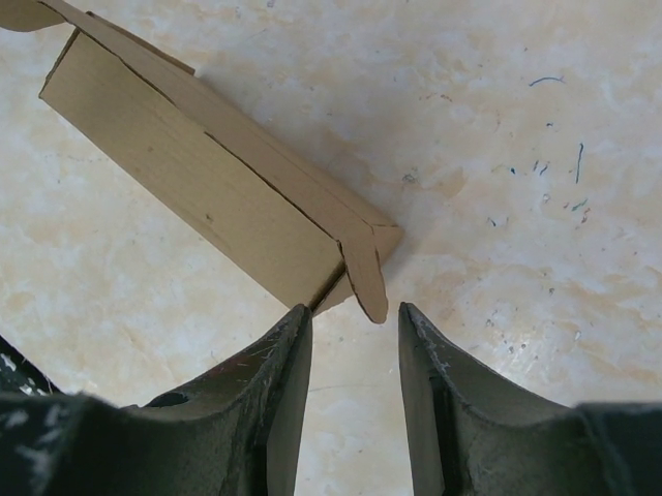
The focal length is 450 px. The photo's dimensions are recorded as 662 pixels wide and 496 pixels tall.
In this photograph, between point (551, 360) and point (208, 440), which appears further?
point (551, 360)

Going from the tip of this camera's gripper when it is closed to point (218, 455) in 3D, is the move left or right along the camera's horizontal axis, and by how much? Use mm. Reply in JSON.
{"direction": "left", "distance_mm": 21}

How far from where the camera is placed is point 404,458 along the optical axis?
0.901 ft

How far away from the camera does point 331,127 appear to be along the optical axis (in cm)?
29.4

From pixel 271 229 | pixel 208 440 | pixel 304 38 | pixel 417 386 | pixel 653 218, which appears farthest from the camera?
pixel 304 38

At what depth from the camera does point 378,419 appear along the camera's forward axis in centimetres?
27.9

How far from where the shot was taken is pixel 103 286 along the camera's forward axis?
1.075 feet

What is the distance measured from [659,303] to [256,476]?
26.7cm

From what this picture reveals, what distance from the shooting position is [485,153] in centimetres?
27.0

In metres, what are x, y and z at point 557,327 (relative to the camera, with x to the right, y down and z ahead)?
(0.135, 0.047, 0.257)

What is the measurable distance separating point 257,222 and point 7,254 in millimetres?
251

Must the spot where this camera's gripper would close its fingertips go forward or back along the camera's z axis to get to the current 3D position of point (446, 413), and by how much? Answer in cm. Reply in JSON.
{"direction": "back", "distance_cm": 7.9}

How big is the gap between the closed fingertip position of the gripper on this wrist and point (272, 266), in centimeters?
6.6

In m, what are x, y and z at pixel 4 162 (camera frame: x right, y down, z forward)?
(-0.243, -0.064, 0.351)

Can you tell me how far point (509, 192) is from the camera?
0.872ft

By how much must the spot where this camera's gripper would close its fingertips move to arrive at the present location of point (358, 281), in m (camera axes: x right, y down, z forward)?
(0.002, -0.009, 0.015)

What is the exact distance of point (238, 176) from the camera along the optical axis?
20.5cm

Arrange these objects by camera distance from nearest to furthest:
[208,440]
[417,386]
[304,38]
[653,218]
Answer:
[208,440]
[417,386]
[653,218]
[304,38]

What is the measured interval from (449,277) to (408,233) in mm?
38

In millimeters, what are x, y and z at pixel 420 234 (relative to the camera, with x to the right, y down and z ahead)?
(56, -9, 278)

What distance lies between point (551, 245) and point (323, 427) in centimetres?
18.3

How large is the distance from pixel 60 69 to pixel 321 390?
0.228m

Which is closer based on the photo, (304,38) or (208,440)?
(208,440)

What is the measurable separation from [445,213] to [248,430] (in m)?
0.229

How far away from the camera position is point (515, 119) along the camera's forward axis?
267mm

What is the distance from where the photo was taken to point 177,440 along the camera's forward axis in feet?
0.149

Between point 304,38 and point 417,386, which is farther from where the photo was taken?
point 304,38
